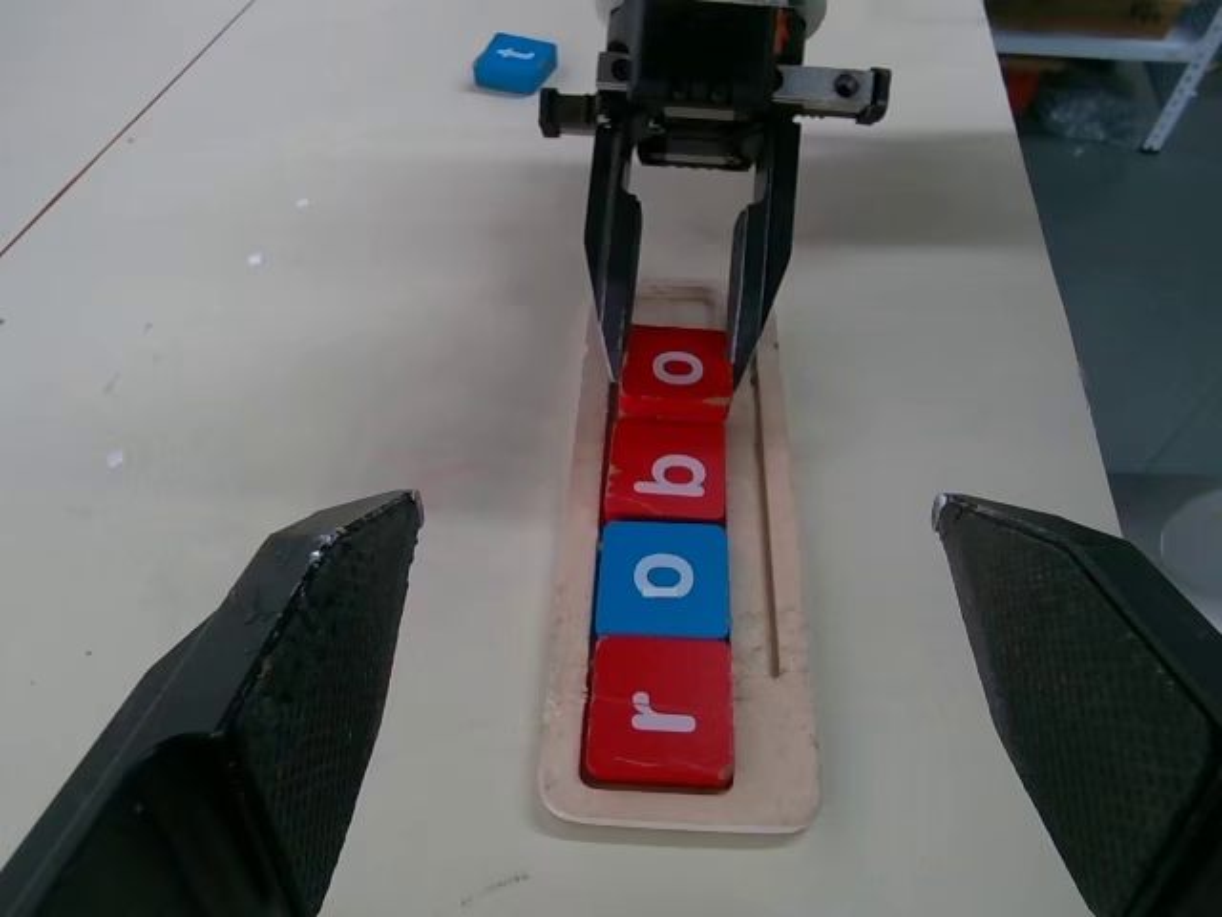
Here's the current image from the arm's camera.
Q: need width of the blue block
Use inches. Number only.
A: 1.3
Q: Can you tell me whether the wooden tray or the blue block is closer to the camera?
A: wooden tray
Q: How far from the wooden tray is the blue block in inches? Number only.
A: 11.9
